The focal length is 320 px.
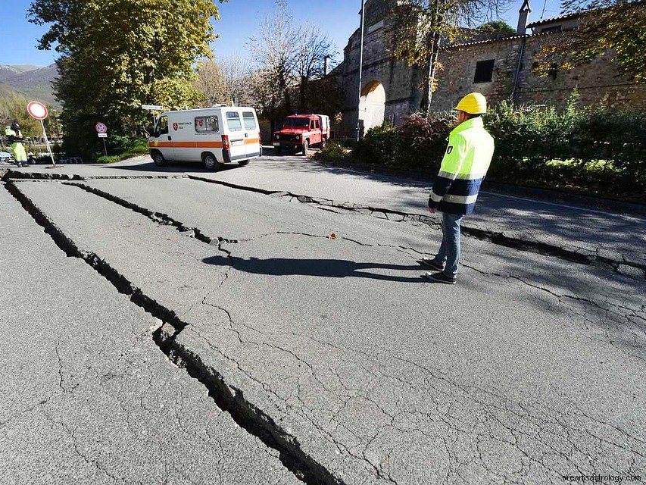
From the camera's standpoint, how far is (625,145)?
768 cm

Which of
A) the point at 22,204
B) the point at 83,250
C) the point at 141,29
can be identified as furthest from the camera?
the point at 141,29

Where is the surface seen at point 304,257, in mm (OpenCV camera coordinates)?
(-262, 197, 4305)

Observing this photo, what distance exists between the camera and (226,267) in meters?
3.93

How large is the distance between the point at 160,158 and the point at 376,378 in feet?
47.8

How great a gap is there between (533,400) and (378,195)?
21.1ft

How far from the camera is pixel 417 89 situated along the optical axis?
15.8 m

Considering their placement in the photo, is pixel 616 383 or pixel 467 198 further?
pixel 467 198

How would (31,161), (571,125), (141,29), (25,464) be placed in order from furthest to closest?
(31,161)
(141,29)
(571,125)
(25,464)

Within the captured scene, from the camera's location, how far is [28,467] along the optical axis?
1.56 metres

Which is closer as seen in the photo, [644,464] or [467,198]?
[644,464]

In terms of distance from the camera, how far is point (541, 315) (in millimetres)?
3140

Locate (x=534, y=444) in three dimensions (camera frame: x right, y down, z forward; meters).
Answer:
(1.16, 1.12, 1.86)

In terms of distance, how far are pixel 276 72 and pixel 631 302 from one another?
103 feet

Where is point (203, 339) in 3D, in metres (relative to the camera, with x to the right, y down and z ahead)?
(-0.97, 0.78, 2.56)

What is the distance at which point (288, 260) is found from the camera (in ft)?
13.8

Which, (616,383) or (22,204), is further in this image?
(22,204)

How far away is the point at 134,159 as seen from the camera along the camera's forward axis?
18143 millimetres

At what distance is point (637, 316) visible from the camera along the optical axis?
10.6ft

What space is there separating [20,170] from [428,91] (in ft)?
57.2

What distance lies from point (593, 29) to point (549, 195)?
25.3 feet

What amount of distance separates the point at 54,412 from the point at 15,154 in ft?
61.5

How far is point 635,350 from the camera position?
2.70m
